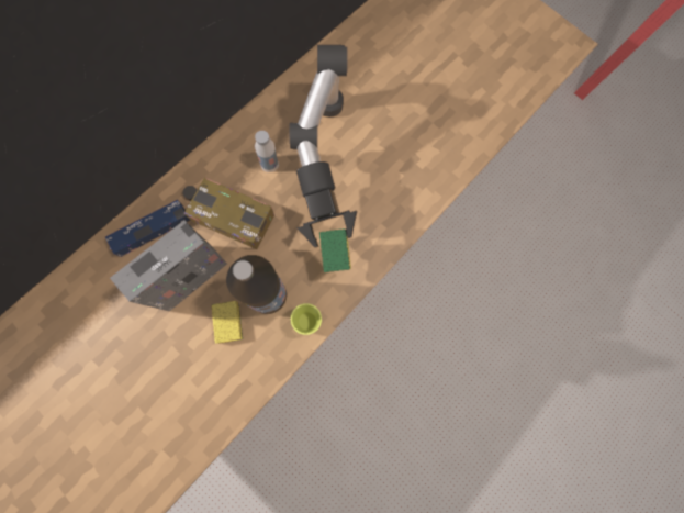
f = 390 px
The cup located at (305, 319) lies at roughly 91.8 cm from the camera.
The z-distance from the camera to the box located at (146, 229) is 91.4 cm.
Between point (220, 357) and point (284, 100), the nearer to the camera turns out to be point (220, 357).
The z-distance from the camera to the bottle located at (266, 152) is 90.2 cm.
Subtracting the depth of point (153, 301) from that of point (349, 67) gives 28.6 cm.
Point (309, 232) has a depth from the camera of 85.6 cm.
As the crow flies, the bottle located at (266, 152) to point (220, 357) is 47.9 cm.
